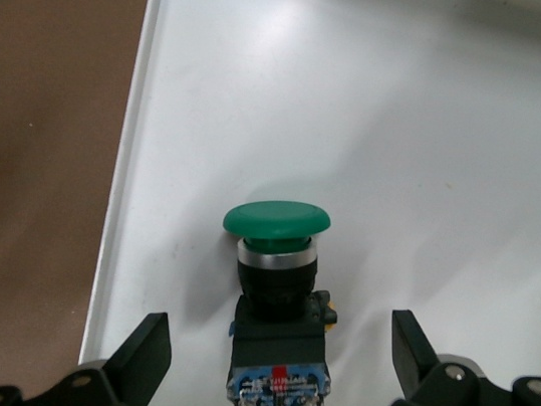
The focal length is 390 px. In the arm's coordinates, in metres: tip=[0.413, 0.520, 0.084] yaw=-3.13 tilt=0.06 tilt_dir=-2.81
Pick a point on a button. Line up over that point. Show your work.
Button: pixel (276, 308)
Going straight down, the gripper lands at: (280, 320)
Offset right in the image ~ -0.002 m
Offset up in the image ~ 0.005 m
Image right, in the arm's axes = (cos(yaw), sin(yaw)) = (cos(-3.13), sin(-3.13)) = (-1.000, -0.012)
Image up, in the arm's axes = (-sin(yaw), cos(yaw)) = (0.012, -1.000)
Move = offset right * image right + offset up * image up = -0.002 * (-1.000, -0.012) + 0.005 * (0.012, -1.000) = (0.002, -0.005) m
Target = tip + move = (0.413, 0.520) + (0.002, -0.005) = (0.415, 0.515) m
Distance to move = sqrt(0.002**2 + (-0.005)**2) = 0.005 m
Lined up already (within 0.02 m)? 0.005 < 0.02, so yes
